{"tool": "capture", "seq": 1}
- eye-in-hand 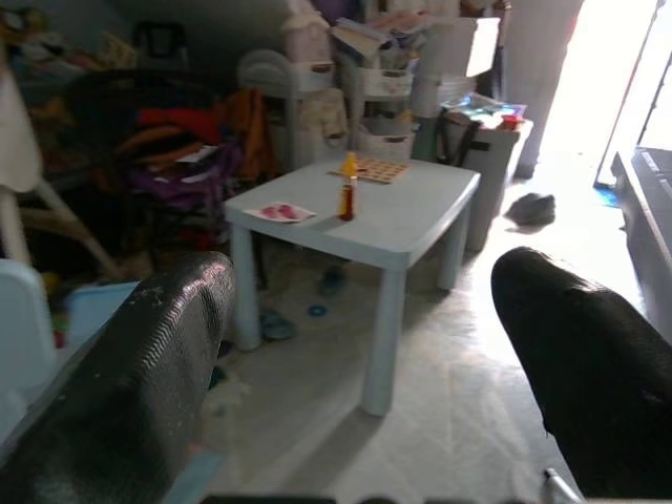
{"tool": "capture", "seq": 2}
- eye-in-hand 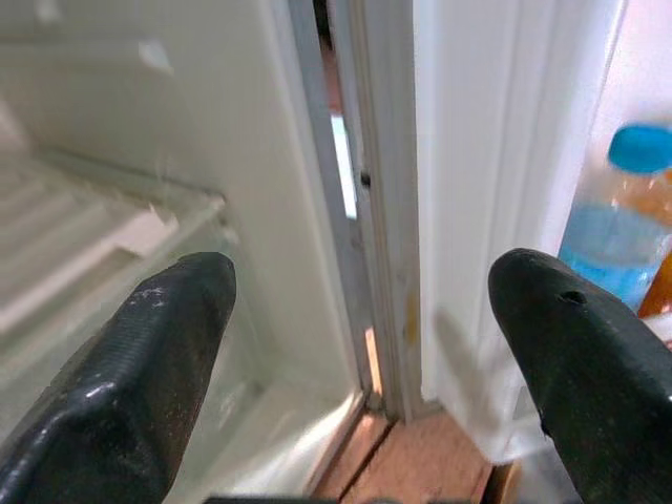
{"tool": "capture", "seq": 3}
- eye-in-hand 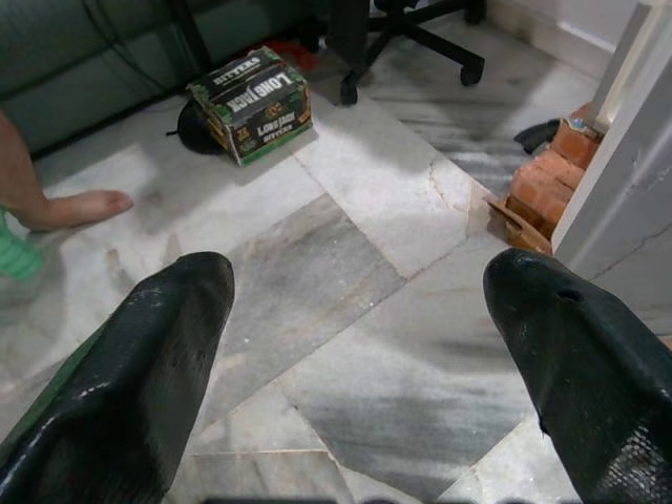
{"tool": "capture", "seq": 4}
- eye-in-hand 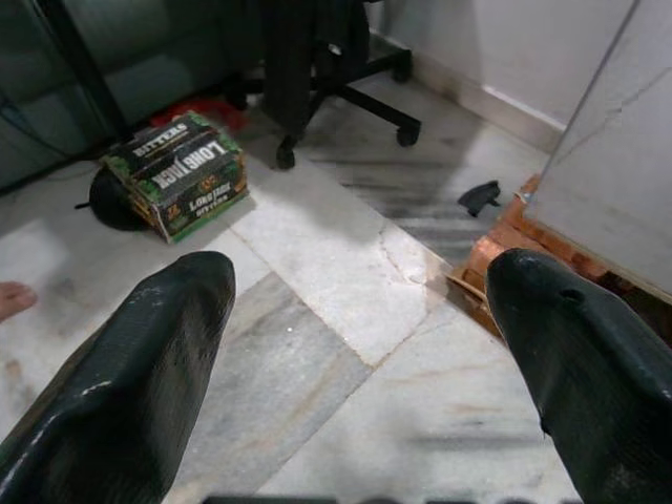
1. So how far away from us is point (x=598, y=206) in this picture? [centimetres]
58.3 cm
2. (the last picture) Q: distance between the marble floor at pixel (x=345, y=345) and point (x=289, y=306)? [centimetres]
14.2 cm
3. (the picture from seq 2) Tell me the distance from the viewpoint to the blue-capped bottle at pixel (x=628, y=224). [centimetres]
23.3 cm
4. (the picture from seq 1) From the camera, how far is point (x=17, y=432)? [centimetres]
6.4 cm
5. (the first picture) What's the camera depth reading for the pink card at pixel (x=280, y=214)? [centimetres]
102.5 cm
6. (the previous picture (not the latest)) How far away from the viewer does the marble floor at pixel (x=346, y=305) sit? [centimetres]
84.8 cm
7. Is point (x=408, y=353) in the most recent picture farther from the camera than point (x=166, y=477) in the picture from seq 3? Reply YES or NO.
YES
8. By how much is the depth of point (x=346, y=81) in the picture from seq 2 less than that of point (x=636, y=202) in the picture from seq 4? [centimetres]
34.4 cm
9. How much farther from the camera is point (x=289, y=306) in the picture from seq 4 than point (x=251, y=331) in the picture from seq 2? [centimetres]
46.1 cm
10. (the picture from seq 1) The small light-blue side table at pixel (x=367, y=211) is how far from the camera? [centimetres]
105.9 cm
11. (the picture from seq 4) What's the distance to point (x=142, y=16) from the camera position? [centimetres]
94.5 cm
